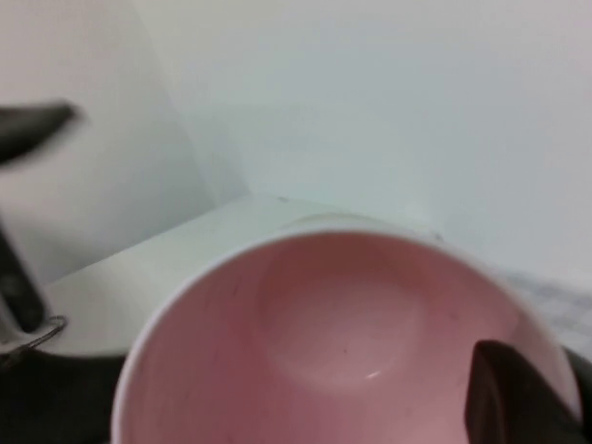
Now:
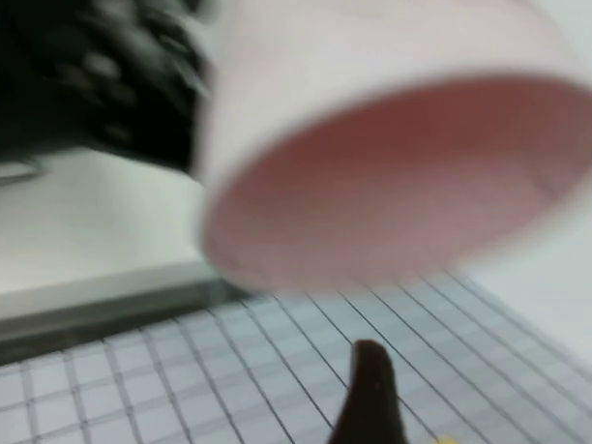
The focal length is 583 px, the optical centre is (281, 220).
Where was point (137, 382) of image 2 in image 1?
out of view
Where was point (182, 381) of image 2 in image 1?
out of view
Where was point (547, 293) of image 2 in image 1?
[586, 250]
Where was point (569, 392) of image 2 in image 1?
out of view
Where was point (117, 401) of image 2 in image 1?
out of view
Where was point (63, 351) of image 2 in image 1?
out of view
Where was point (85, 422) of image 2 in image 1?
out of view
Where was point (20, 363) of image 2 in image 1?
out of view
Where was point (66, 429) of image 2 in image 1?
out of view
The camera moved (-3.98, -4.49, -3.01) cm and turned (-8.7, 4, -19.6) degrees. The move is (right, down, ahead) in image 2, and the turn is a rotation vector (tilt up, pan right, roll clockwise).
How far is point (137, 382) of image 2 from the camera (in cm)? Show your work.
Same point in image 1: out of view, so can't triangulate
Depth ≈ 55.9 cm
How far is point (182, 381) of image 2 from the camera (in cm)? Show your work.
Same point in image 1: out of view, so can't triangulate
Depth ≈ 56.2 cm
